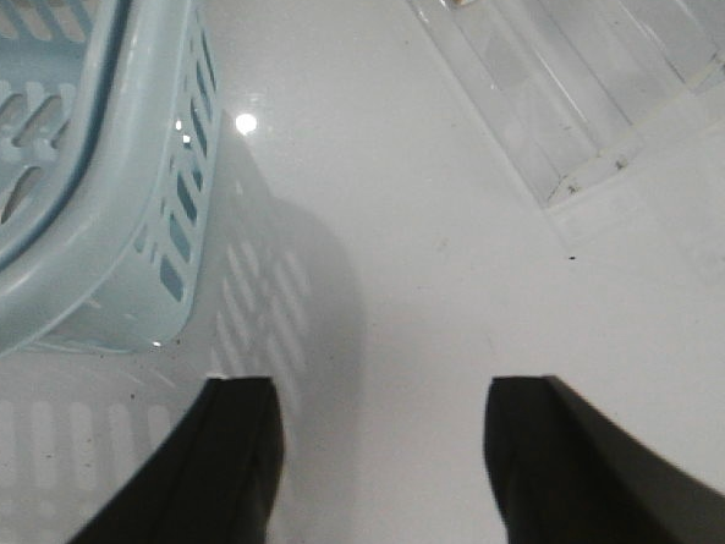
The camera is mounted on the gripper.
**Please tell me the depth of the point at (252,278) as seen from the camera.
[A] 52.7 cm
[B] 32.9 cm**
B

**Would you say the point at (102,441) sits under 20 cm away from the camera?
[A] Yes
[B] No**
B

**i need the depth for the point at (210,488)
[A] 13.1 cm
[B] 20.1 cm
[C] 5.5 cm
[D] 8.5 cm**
D

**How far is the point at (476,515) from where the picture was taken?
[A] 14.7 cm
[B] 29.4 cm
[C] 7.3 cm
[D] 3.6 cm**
B

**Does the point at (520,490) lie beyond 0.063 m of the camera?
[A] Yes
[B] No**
A

